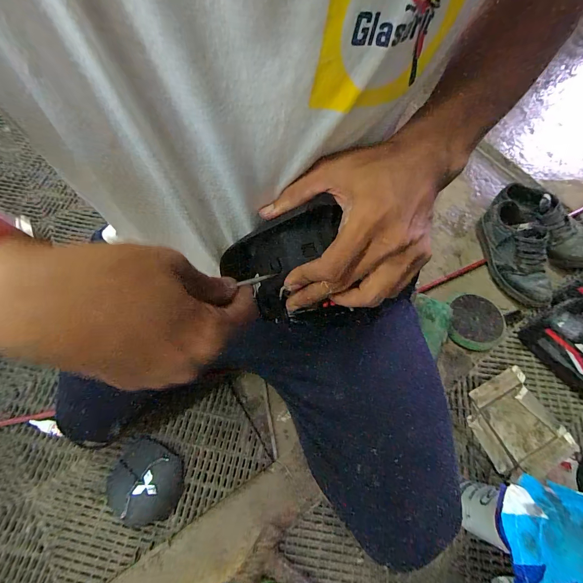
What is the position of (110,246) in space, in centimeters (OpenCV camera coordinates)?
(-9.4, -2.3, 16.6)

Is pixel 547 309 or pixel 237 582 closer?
pixel 237 582

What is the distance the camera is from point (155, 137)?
21.6 centimetres

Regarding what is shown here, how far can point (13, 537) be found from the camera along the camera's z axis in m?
0.564

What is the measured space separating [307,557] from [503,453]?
1.392ft

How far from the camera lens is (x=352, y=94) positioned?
201 mm

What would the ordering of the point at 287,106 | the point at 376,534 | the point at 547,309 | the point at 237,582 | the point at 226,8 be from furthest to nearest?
the point at 547,309 → the point at 237,582 → the point at 376,534 → the point at 287,106 → the point at 226,8

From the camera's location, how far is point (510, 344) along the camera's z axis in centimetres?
73.3

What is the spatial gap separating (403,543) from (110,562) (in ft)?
1.782

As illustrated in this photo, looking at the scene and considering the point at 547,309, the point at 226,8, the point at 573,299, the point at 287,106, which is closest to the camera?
the point at 226,8

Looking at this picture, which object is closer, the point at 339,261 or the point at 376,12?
the point at 376,12

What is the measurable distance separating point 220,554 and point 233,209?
2.076ft

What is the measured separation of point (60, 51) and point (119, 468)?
67.1 centimetres

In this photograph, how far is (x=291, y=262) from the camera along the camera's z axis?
0.916 ft

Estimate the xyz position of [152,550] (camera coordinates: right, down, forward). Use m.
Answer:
(-0.248, 0.461, 0.571)

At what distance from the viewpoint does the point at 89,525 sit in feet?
1.884

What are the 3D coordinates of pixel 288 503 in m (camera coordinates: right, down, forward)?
(-0.006, 0.401, 0.609)

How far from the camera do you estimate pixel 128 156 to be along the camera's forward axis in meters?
0.226

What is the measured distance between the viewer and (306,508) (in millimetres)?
595

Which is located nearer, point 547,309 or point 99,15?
point 99,15

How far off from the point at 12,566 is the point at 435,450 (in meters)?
0.729

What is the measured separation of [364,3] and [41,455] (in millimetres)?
830

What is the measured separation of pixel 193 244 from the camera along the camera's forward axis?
30.0cm
